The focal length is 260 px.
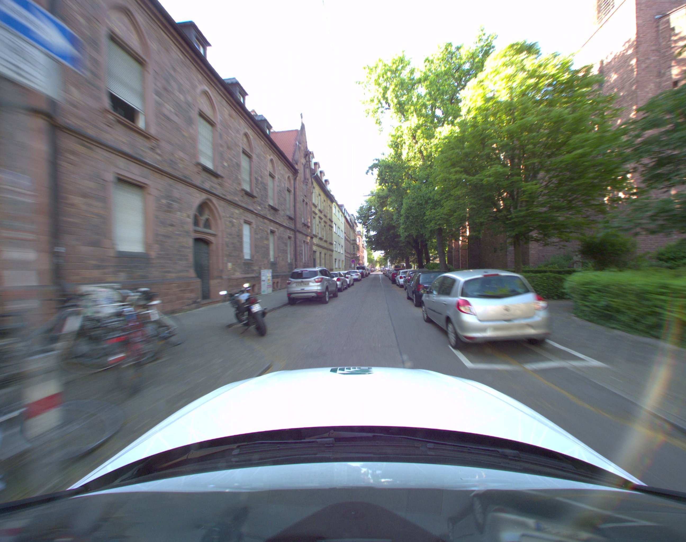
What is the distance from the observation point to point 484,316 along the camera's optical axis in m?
4.55

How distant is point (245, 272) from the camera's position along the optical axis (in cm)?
1324

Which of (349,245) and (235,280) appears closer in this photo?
(235,280)

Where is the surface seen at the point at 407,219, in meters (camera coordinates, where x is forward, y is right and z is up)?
(18.26, 4.26, 3.52)

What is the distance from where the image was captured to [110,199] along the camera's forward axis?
261 inches

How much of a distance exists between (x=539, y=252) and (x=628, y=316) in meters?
19.6

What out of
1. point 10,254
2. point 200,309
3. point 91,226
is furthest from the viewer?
point 200,309

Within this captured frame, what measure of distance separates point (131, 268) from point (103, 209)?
1615 mm

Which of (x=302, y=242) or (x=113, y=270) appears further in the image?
(x=302, y=242)

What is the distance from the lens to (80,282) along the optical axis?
19.4 ft

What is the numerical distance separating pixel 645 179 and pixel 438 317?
330 inches

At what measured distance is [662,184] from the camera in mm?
7566

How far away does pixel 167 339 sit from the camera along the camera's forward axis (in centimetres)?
441

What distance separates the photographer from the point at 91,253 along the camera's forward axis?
20.2 feet

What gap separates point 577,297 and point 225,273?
12.5 m

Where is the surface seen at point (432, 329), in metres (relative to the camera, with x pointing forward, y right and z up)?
(6.71, 2.22, -1.53)

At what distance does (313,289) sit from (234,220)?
5.24 meters

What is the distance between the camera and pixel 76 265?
19.2ft

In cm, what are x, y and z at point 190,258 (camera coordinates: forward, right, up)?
(940, -576, 38)

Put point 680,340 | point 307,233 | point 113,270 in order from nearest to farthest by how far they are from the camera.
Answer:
point 680,340, point 113,270, point 307,233

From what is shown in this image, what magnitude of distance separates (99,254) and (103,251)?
0.13m

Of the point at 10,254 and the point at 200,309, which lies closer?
the point at 10,254

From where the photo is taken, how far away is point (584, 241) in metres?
14.5
